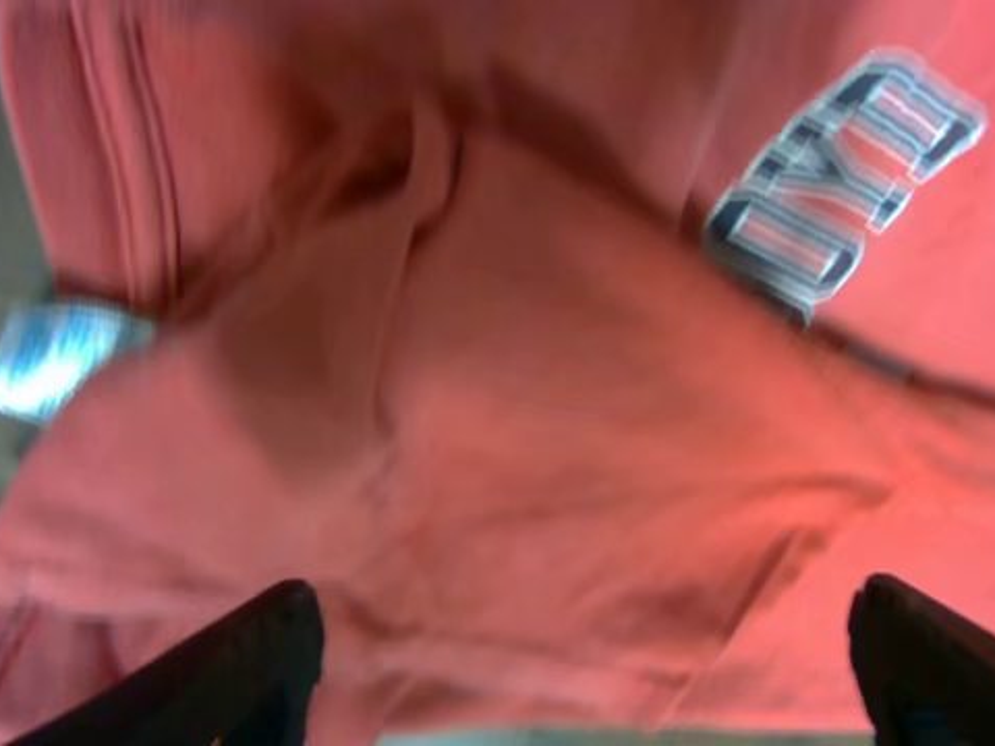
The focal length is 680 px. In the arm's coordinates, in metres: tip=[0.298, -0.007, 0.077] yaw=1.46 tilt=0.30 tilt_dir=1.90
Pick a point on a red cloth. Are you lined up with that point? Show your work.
Red cloth: pixel (465, 413)
Where the gripper would land: (505, 427)
Gap right in the image ≈ -0.009 m
Gap up in the image ≈ 0.005 m
Image right, in the arm's axes = (cos(yaw), sin(yaw)) = (cos(1.46), sin(1.46)) = (0.111, 0.994)
Image up, in the arm's axes = (-sin(yaw), cos(yaw)) = (-0.994, 0.111)
Move = gap right × image right + gap up × image up = -0.009 × (0.111, 0.994) + 0.005 × (-0.994, 0.111) = (-0.006, -0.008) m
Goal = tip + move = (0.298, -0.007) + (-0.006, -0.008) = (0.292, -0.015) m
Length of the move = √((-0.006)² + (-0.008)²) = 0.010 m
Lined up (within 0.02 m)? 0.010 < 0.02, so yes
